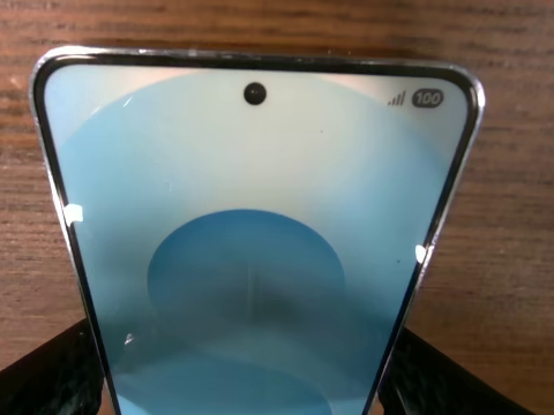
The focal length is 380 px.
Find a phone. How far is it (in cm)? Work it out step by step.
Position in the image: (256, 208)
Edge pixels: (61, 228), (434, 245)
Size in pixels = sqrt((434 - 61)^2 + (245 - 228)^2) = 373 px
Actual size ≈ 7.4 cm
Distance = focal length * actual size / size in pixels = 380 * 7.4 / 373 = 7.5 cm
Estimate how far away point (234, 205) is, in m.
0.069
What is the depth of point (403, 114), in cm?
6.1
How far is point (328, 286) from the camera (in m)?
0.078
